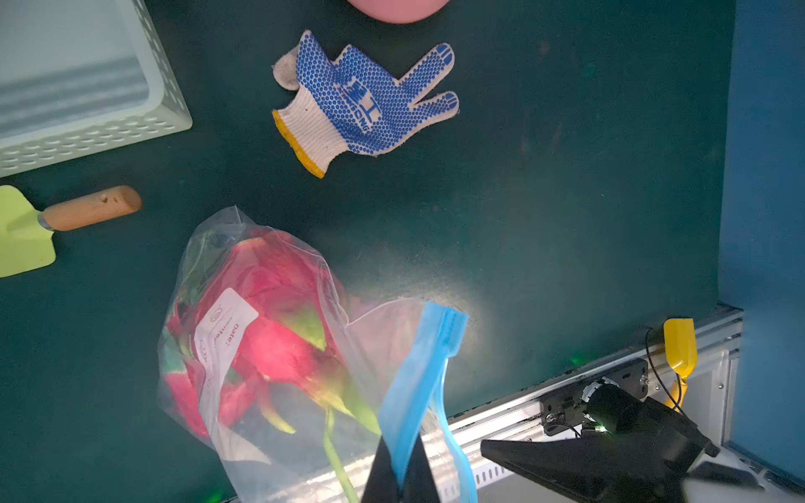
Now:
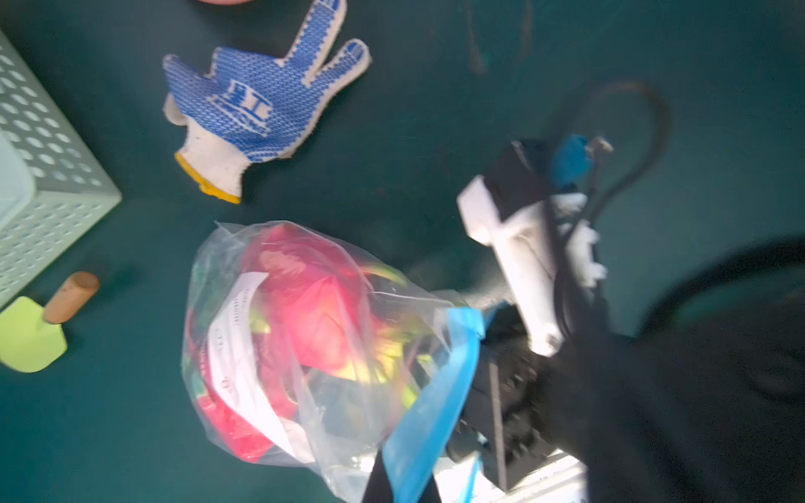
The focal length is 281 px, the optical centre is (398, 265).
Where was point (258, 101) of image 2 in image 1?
[373, 105]
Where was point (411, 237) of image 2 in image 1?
[443, 249]
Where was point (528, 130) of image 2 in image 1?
[537, 202]
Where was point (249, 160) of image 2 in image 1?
[348, 148]
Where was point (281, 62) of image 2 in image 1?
[397, 82]
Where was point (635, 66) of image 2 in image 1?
[601, 187]
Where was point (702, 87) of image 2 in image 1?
[627, 213]
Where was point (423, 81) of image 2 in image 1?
[485, 141]
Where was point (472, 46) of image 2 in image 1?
[521, 133]
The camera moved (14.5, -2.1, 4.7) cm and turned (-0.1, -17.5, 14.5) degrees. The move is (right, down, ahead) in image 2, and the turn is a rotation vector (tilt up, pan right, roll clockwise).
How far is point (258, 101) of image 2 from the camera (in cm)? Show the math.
In image 1: (373, 105)
Lens distortion: small, but non-square pixels can throw off triangulation
Depth ≈ 24.6 cm
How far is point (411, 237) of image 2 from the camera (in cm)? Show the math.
In image 1: (443, 249)
Lens distortion: small
Corrected for the turn = (443, 249) rotated by (0.1, 17.5, -14.5) degrees = (531, 223)
Shift in x = 531 − 411 = 120 px
Pixels from centre = 531 − 398 = 133 px
Depth = (focal length × move right − pixels from centre × move ahead) / shift = (281 × 14.5 − 133 × 4.7) / 120 = (4074.5 − 625.1) / 120 = 3449.4 / 120 = 28.7 cm
